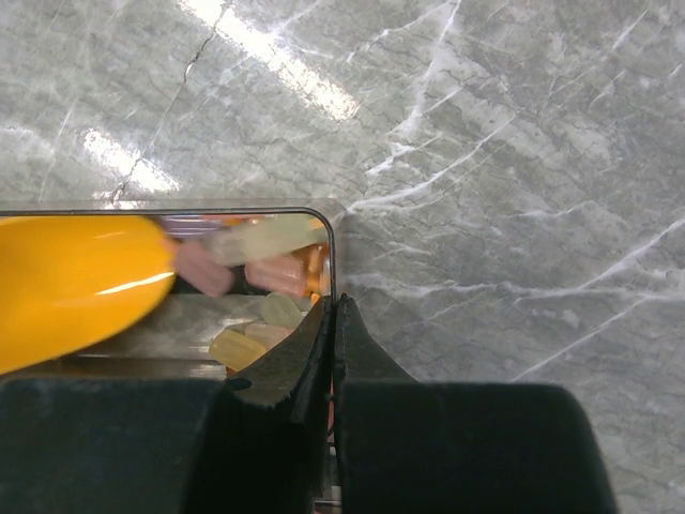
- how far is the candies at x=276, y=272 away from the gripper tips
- Close to 0.045 meters.
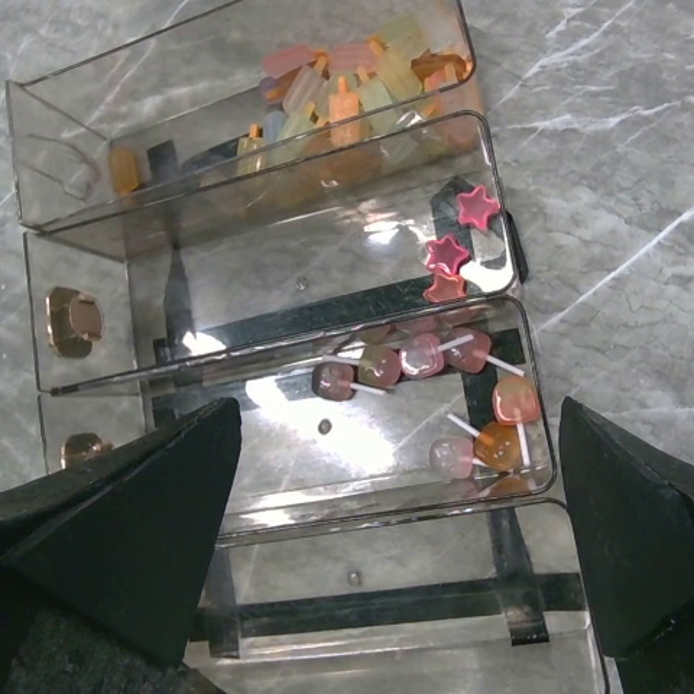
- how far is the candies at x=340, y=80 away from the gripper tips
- Close to 0.217 meters.
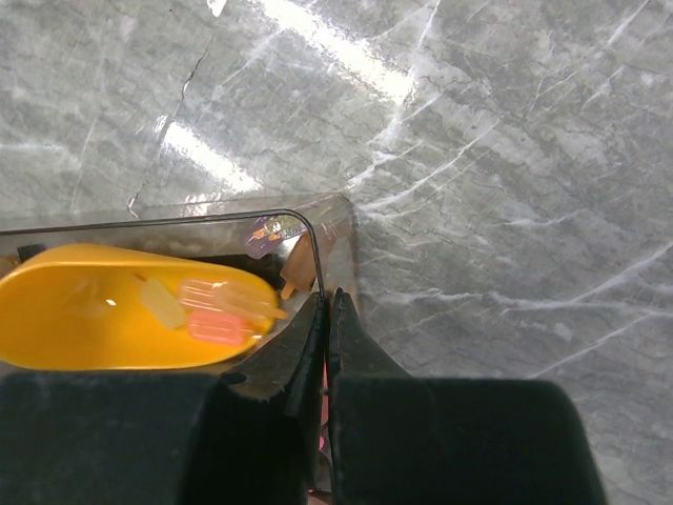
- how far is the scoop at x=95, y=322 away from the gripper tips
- Close to 0.121 meters.
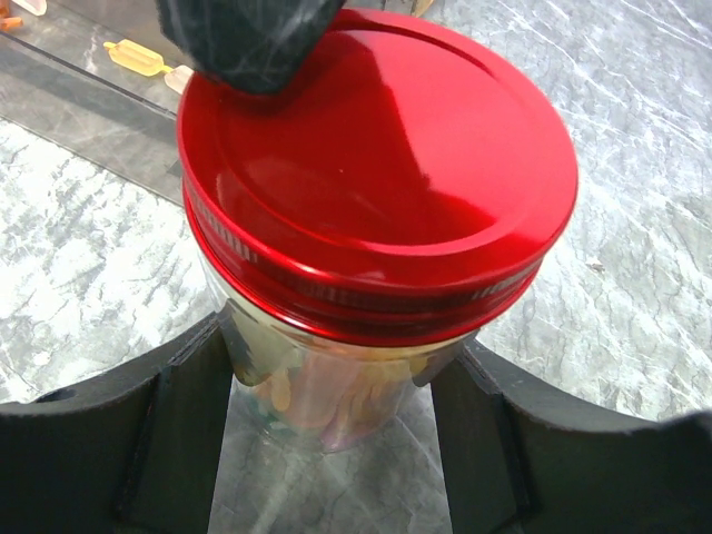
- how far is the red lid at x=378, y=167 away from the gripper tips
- Close to 0.090 meters.
